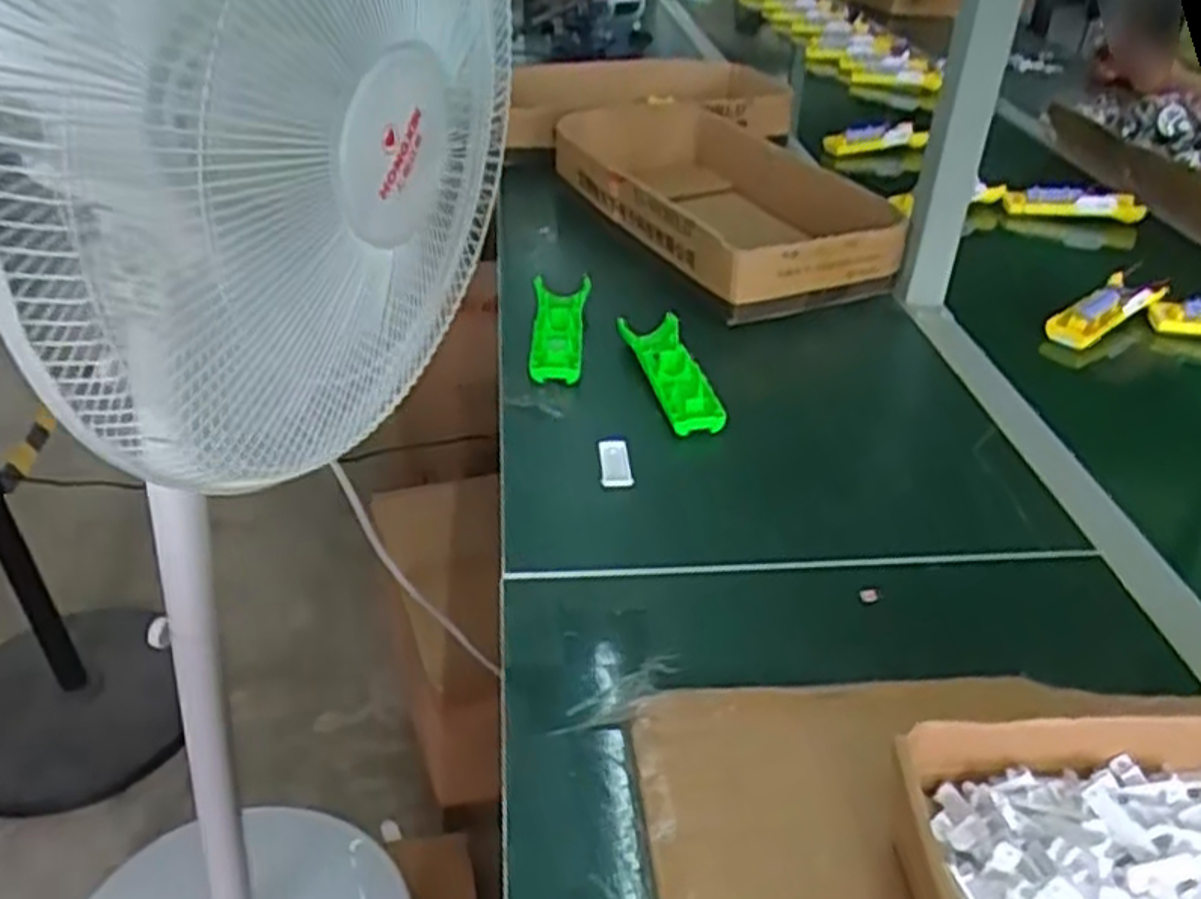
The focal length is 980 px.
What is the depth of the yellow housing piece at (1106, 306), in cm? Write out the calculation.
Endpoints: (1067, 349), (1166, 281)
True size ≈ 11.9 cm
Size in the image = √((1166 − 1067)² + (349 − 281)²) = 120 px
Depth = focal length × true size / size in the image = 980 × 11.9 / 120 = 97.2 cm
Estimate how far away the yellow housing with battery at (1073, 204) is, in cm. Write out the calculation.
Endpoints: (1001, 199), (1146, 208)
True size ≈ 18.4 cm
Size in the image = √((1146 − 1001)² + (208 − 199)²) = 145 px
Depth = focal length × true size / size in the image = 980 × 18.4 / 145 = 124.4 cm
